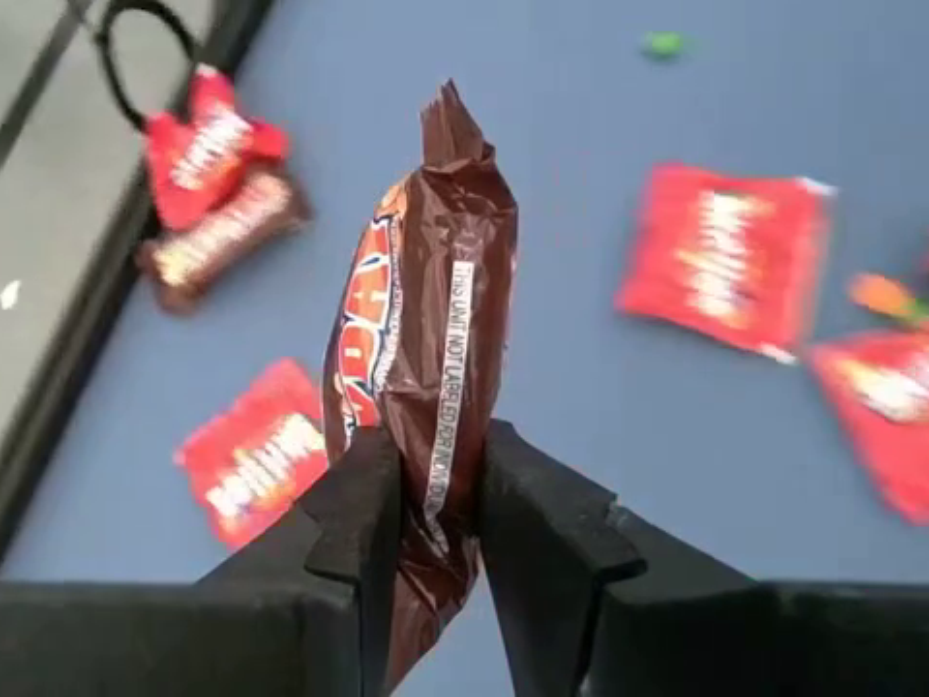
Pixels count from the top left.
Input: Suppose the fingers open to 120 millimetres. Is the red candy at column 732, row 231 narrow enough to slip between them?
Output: yes
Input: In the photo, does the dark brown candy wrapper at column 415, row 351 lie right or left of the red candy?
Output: left
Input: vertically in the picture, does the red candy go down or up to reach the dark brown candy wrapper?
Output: down
